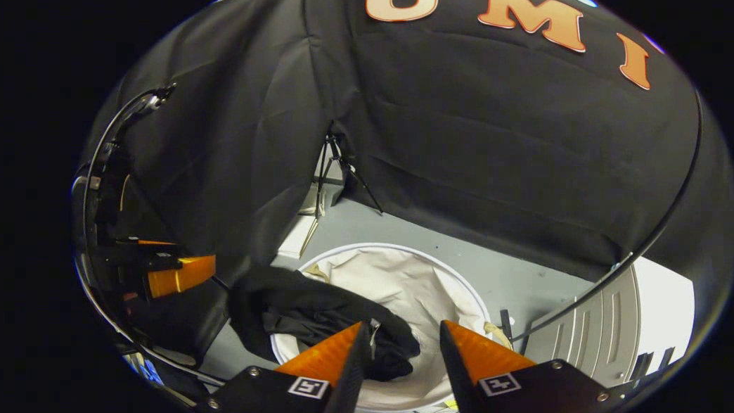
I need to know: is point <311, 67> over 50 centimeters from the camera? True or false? True.
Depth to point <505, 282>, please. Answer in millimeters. The camera is 972 millimeters from point <505, 282>.
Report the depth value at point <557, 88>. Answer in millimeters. Point <557, 88> sits about 449 millimeters away.
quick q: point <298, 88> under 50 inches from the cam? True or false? True.
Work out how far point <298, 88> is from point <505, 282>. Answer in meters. Approximately 1.452 meters.
